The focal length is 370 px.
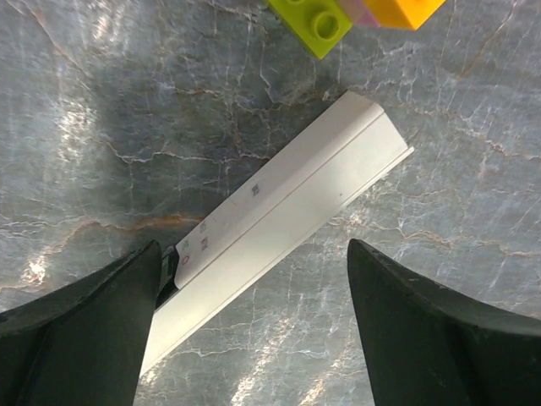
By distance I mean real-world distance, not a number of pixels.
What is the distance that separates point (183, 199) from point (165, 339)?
5.9 cm

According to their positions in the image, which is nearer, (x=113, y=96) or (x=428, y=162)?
(x=113, y=96)

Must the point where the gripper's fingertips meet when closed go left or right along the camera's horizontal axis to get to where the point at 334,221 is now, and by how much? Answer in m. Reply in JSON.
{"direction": "right", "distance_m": 0.038}

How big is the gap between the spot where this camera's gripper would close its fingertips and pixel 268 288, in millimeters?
47

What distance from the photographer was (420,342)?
0.282 ft

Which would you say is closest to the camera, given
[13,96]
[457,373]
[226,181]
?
[457,373]

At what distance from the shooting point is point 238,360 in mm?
209

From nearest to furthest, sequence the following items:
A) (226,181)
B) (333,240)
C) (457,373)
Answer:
(457,373), (226,181), (333,240)

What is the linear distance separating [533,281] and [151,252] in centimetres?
23.5

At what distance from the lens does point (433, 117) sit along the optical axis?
163 mm

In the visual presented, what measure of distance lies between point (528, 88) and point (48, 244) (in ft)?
0.73

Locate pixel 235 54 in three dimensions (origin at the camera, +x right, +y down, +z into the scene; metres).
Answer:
(-0.013, -0.054, 0.132)

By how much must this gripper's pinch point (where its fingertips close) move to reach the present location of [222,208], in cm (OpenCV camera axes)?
(-1.3, -1.7, 0.4)

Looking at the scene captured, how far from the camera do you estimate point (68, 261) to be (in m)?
0.16

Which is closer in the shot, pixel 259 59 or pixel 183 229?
pixel 259 59

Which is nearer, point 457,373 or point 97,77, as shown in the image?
point 457,373

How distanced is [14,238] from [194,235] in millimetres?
73

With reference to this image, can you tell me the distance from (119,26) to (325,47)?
0.07 m

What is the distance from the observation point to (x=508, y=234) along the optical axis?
0.21 meters

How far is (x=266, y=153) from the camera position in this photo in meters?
0.15

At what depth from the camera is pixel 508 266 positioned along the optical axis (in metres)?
0.22

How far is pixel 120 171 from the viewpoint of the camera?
142 mm

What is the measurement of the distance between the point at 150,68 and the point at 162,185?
0.151 feet

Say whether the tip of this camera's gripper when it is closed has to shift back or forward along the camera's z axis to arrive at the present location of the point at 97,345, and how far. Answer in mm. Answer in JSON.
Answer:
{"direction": "back", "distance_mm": 58}

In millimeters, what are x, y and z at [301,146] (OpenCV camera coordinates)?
(12, -21, 140)

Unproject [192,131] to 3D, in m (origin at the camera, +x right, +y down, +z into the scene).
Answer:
(-0.031, -0.028, 0.142)

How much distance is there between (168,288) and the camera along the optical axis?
0.14m
